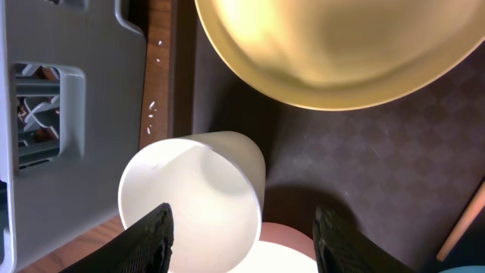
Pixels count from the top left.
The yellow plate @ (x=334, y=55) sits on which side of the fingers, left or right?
right
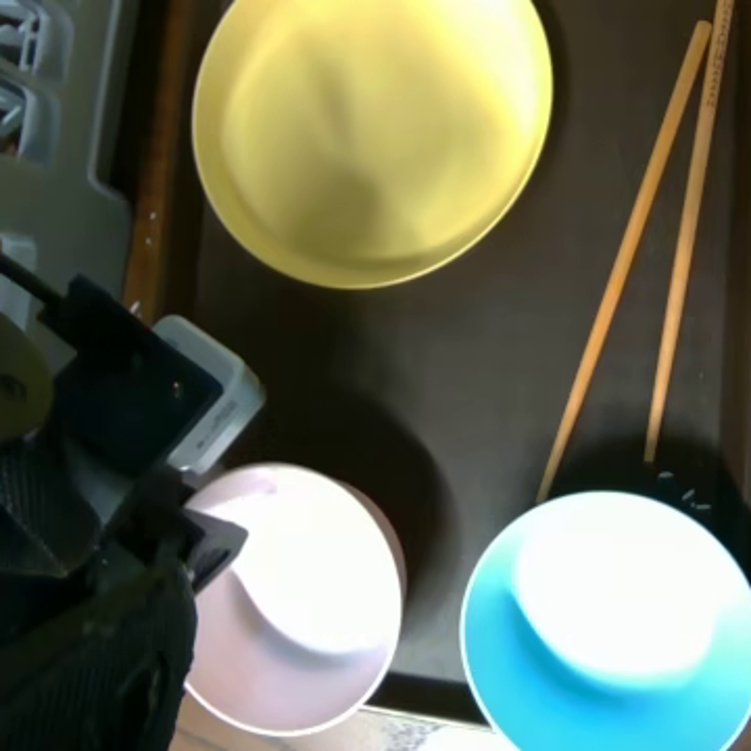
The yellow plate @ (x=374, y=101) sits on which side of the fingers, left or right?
left
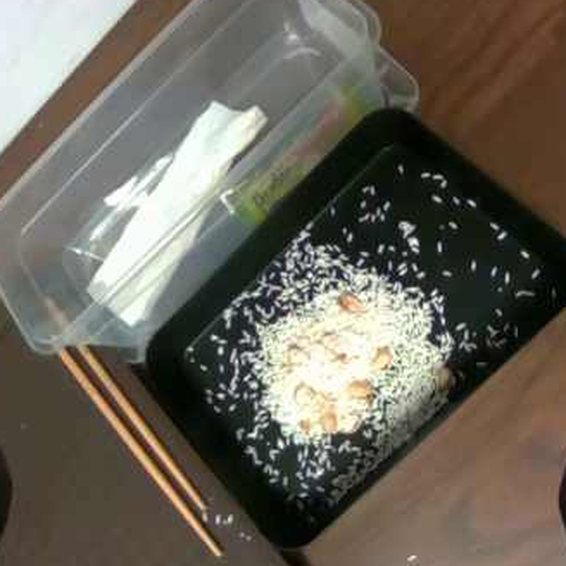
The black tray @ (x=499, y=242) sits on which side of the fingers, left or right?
right
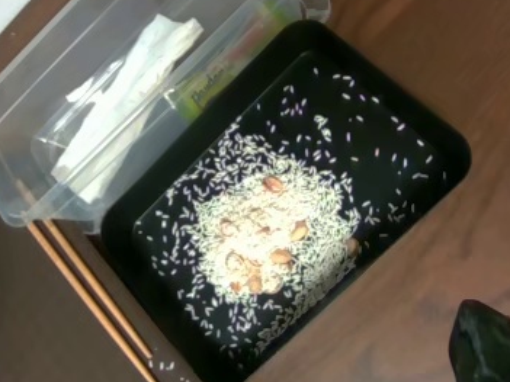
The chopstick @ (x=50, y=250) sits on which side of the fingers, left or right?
left
